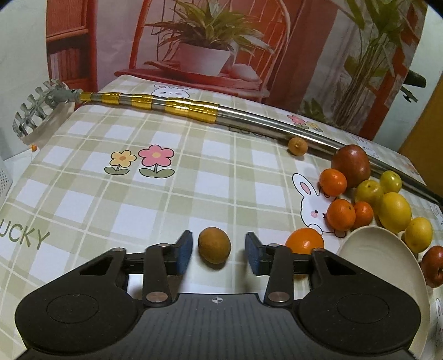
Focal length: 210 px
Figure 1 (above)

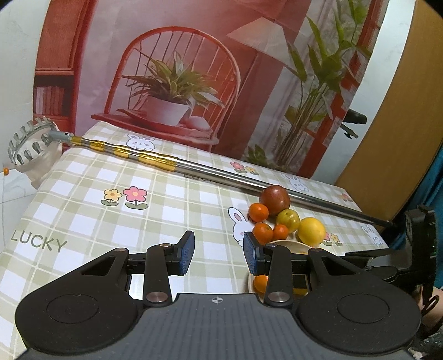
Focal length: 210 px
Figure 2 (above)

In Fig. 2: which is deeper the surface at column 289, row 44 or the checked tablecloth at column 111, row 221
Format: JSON {"estimate": "surface at column 289, row 44"}
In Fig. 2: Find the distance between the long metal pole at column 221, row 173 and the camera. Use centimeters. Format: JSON {"estimate_cm": 43.2}
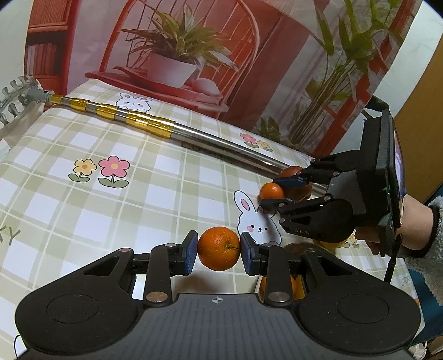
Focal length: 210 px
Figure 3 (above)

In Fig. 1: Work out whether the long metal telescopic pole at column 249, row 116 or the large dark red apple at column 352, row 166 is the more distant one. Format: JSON {"estimate": "long metal telescopic pole"}
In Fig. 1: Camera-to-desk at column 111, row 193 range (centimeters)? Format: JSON {"estimate_cm": 18.1}
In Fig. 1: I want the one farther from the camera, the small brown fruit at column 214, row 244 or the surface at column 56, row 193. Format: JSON {"estimate": "surface at column 56, row 193"}
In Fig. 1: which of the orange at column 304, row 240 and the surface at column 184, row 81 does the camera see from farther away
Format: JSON {"estimate": "surface at column 184, row 81"}
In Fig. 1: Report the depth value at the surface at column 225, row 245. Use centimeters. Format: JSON {"estimate_cm": 14.2}
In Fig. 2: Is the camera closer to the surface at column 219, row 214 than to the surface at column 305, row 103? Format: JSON {"estimate": true}
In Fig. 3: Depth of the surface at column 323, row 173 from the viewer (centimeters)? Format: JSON {"estimate_cm": 23.4}
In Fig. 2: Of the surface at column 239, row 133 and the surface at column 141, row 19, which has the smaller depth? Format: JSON {"estimate": "surface at column 141, row 19"}
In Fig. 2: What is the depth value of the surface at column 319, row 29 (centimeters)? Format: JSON {"estimate_cm": 51.0}
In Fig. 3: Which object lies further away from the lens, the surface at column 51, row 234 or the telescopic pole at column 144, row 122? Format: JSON {"estimate": "telescopic pole at column 144, row 122"}
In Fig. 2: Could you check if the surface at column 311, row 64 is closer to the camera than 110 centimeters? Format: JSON {"estimate": true}
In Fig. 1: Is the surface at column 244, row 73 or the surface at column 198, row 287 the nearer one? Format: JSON {"estimate": "surface at column 198, row 287"}
